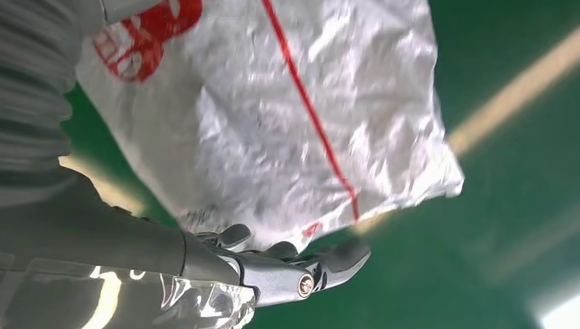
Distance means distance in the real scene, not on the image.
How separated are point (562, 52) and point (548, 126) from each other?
0.249ft

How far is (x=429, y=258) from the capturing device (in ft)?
1.211

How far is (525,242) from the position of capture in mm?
362

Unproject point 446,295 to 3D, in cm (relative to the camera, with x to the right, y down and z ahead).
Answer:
(19.1, 16.0, 37.7)

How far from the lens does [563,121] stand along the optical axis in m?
0.339

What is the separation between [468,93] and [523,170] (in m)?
0.108

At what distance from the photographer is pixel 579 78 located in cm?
33.1

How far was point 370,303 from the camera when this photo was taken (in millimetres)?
382

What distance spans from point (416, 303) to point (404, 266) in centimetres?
5.3

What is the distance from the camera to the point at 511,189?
1.160 ft

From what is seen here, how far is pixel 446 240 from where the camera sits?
36.5 cm

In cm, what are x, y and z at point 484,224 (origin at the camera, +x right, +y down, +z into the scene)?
(22.5, 6.9, 36.1)

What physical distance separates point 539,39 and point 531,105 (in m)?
0.067

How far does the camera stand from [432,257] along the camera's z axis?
0.369 metres

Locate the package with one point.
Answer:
(304,102)
